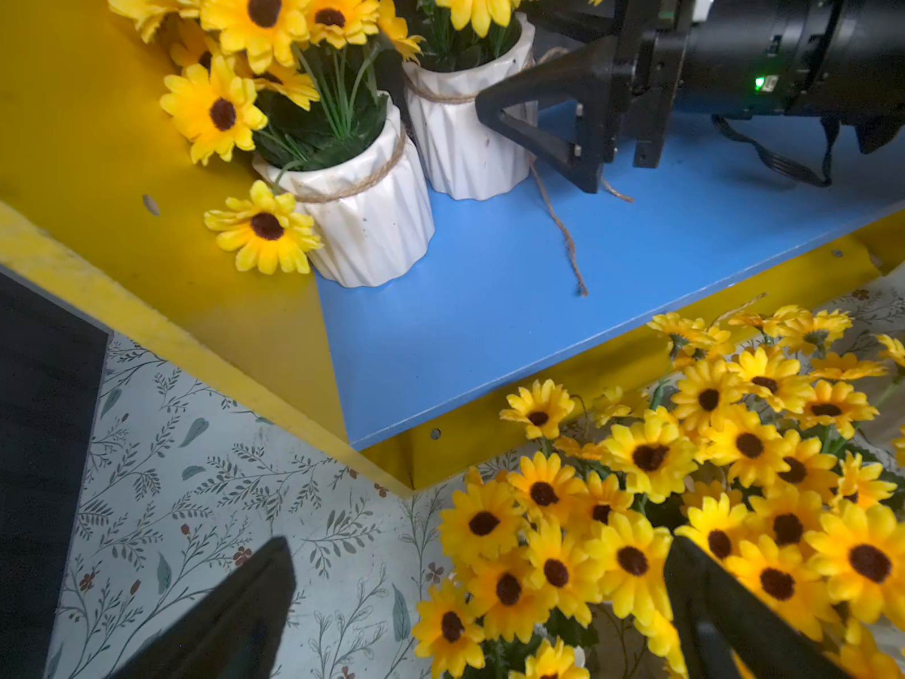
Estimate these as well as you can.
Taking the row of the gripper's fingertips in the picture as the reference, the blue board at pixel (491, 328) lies above it.
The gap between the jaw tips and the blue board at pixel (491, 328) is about 146 millimetres.
